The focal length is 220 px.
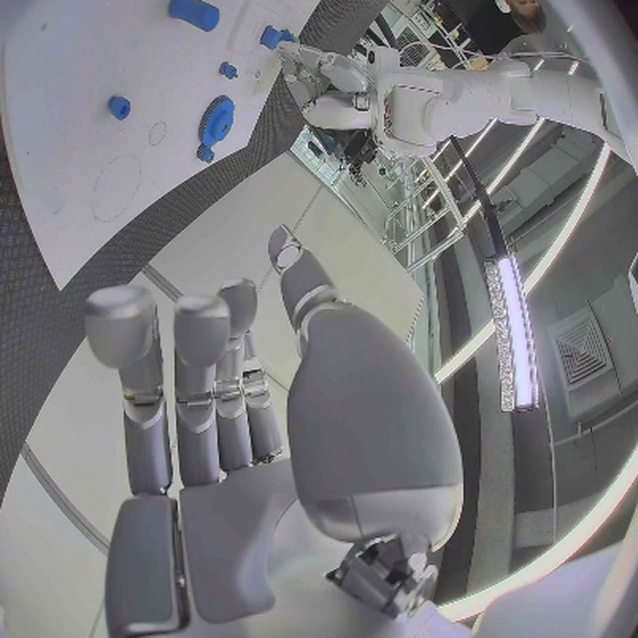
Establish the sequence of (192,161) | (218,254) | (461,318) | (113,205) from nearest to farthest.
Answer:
(113,205), (192,161), (218,254), (461,318)

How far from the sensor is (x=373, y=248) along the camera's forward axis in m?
1.252

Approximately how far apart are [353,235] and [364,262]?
0.141 metres

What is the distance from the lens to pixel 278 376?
39.91 inches

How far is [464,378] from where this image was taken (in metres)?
2.115

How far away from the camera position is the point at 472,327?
7.173 feet

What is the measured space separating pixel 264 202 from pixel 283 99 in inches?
30.71

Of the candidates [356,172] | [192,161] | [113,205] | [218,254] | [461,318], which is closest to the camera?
[113,205]

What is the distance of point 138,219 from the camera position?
0.623 feet

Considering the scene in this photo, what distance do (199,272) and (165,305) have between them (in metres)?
0.214

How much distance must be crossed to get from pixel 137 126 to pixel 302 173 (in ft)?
3.855

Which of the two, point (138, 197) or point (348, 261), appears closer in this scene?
point (138, 197)

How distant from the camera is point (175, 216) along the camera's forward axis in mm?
271

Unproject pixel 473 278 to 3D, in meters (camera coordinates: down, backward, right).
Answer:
(-0.439, -2.424, 2.028)

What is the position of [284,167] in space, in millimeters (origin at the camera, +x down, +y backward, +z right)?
(-700, -1114, -177)

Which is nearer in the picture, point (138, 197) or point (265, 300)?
point (138, 197)

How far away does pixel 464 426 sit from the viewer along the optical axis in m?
1.876

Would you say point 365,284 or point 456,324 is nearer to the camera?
point 365,284

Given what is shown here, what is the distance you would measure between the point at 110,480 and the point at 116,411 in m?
0.266

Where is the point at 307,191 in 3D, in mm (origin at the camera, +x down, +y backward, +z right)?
(-583, -1148, -56)

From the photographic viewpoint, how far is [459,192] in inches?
123.59

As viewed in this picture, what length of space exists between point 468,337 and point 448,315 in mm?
444

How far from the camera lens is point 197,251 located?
953mm
